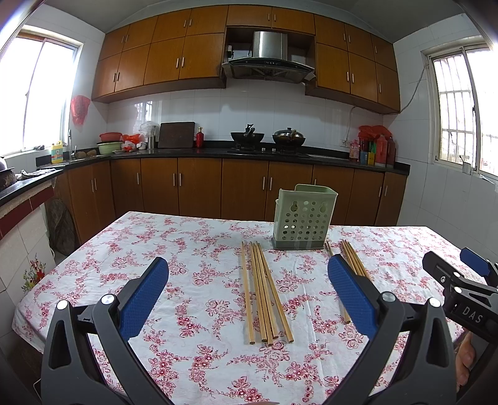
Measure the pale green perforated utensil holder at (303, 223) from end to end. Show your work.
Physical span ≈ 15.5 cm
Edges: (301, 250), (308, 184)
Apparent span = √((308 - 301)² + (250 - 184)²) = 66 px
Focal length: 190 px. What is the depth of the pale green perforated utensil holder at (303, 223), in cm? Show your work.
Depth = focal length · physical span / apparent span = 190 · 15.5 / 66 = 44.6 cm
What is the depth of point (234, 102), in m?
1.872
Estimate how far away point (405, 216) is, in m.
1.549
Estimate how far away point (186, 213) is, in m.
1.637
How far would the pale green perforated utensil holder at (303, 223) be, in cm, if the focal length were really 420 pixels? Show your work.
Depth = focal length · physical span / apparent span = 420 · 15.5 / 66 = 98.6 cm
